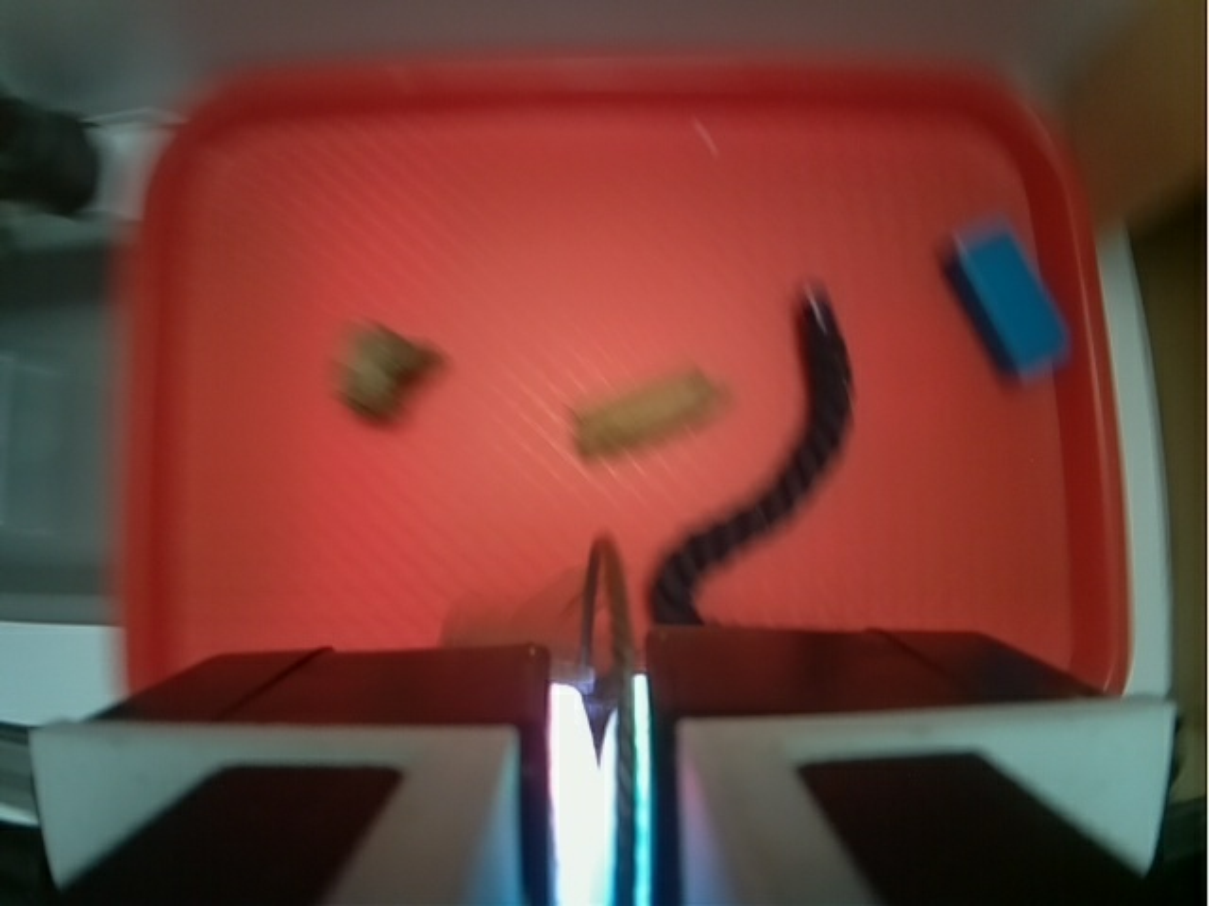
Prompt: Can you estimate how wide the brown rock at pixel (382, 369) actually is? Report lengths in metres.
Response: 0.030 m

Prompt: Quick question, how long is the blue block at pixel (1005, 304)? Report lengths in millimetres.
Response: 68 mm

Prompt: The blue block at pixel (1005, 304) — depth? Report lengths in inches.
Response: 10.1 in

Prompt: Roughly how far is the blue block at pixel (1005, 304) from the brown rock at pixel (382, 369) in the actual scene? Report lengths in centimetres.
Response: 26.2 cm

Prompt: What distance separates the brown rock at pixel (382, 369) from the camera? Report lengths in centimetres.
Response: 24.3 cm

